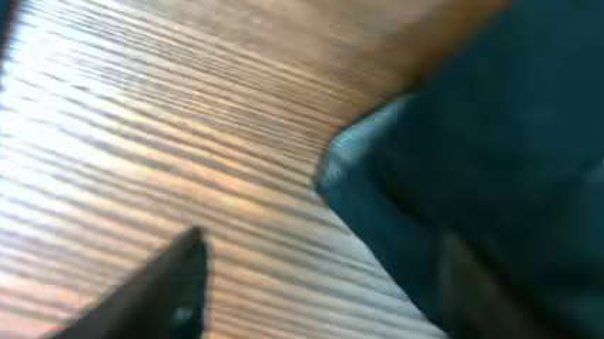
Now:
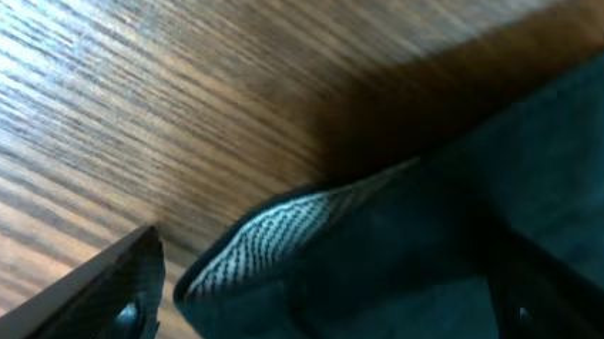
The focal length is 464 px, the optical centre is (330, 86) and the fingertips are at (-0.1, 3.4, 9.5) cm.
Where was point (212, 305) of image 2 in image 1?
[337, 191]
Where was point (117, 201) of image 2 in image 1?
[254, 150]
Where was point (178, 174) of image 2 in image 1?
[289, 127]
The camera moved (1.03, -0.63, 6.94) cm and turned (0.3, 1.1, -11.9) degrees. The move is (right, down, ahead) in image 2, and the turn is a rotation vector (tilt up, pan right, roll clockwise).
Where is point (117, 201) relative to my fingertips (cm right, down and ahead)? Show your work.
Same point in image 1: (254, 150)
Lens distortion: small
With the camera's turn undone = (254, 150) rotated by (-0.3, -1.1, 11.9) degrees = (233, 135)
Shift in x = 233 - 117 = 116 px
Pixels from centre = 233 - 330 = -97 px
Depth = (focal length * move right - pixels from centre * move ahead) / shift = (464 * 1.03 - (-97) * 6.94) / 116 = (477.92 - (-673.18)) / 116 = 1151.1 / 116 = 9.9 cm
Right of the camera = (x - centre x) * depth / focal length = (117 - 330) * 9.9 / 464 = -4.5 cm
Down from the camera = (y - centre y) * depth / focal length = (201 - 86) * 9.9 / 464 = 2.5 cm
Offset = (right, down, depth) - fingertips = (-4.5, 2.5, 9.9) - (-0.1, 3.4, 9.5) = (-4.4, -0.9, 0.4) cm
Would closing now pinch that exact spot? maybe
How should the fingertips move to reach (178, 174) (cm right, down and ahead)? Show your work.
Same point in image 1: (289, 127)
Lens distortion: small
With the camera's turn undone = (289, 127) rotated by (-0.3, -1.1, 11.9) degrees = (272, 119)
Shift in x = 272 - 178 = 94 px
Pixels from centre = 272 - 330 = -58 px
Depth = (focal length * move right - pixels from centre * move ahead) / shift = (464 * 1.03 - (-58) * 6.94) / 94 = (477.92 - (-402.52)) / 94 = 880.44 / 94 = 9.4 cm
Right of the camera = (x - centre x) * depth / focal length = (178 - 330) * 9.4 / 464 = -3.1 cm
Down from the camera = (y - centre y) * depth / focal length = (174 - 86) * 9.4 / 464 = 1.8 cm
Offset = (right, down, depth) - fingertips = (-3.1, 1.8, 9.4) - (-0.1, 3.4, 9.5) = (-3.0, -1.6, -0.1) cm
Would closing now pinch that exact spot? maybe
